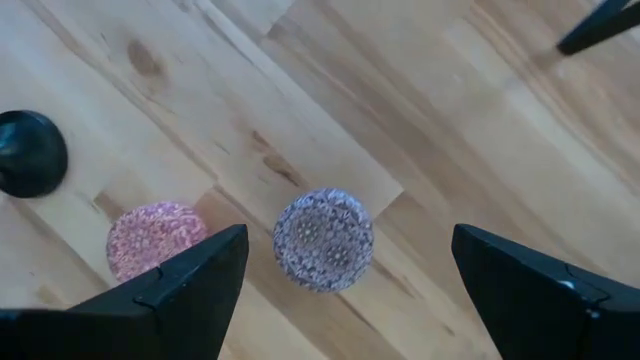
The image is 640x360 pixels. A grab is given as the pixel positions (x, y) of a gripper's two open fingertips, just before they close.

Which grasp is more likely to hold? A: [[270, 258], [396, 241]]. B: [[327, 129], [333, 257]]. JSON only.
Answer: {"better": "A", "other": "finger_hits_object"}

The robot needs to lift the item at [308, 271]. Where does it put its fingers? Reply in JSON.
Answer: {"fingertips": [[274, 205], [383, 256]]}

